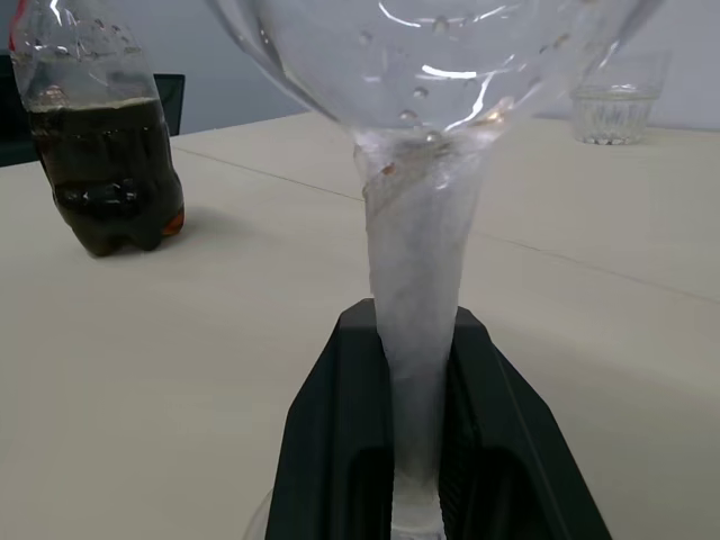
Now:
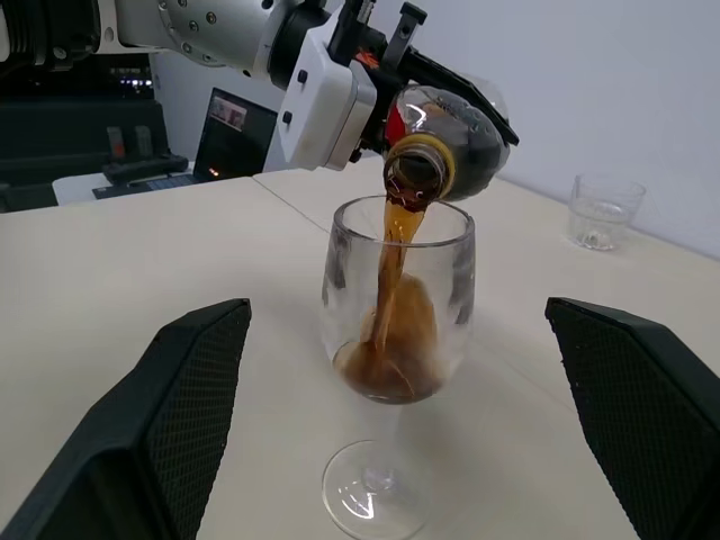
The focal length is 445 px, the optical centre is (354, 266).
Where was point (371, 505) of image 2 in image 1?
out of view
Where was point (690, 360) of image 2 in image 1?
on the gripper
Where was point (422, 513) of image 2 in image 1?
out of view
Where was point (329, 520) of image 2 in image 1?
out of view
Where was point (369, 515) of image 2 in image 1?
out of view
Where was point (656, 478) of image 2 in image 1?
on the gripper
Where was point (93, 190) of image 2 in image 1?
out of view
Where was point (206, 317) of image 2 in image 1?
on the gripper
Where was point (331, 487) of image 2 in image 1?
out of view
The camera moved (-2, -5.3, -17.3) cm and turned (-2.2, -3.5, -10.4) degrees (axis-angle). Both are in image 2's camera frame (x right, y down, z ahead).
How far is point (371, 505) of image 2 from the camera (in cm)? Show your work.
Same point in image 1: out of view, so can't triangulate
Depth ≈ 27.0 cm
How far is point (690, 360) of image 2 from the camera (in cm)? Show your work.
Same point in image 1: it moves with the camera, so can't triangulate
Depth ≈ 6.8 cm
